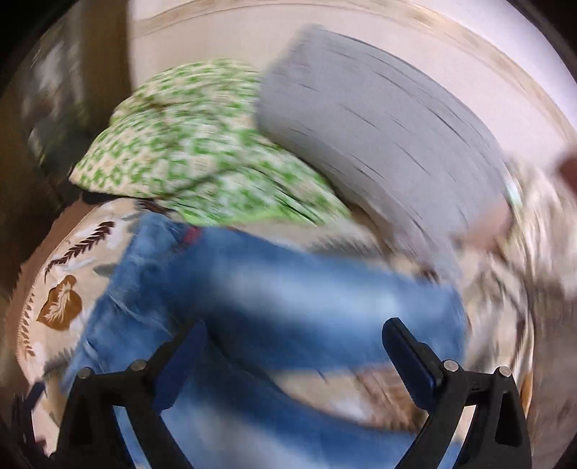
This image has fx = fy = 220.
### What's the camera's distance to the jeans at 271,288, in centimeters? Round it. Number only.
29

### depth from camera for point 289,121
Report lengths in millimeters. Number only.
362

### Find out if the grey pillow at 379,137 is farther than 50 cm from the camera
Nope

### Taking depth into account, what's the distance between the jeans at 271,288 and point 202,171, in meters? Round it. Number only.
0.24

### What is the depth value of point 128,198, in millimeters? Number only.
384

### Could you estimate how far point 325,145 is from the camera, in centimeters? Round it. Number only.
35

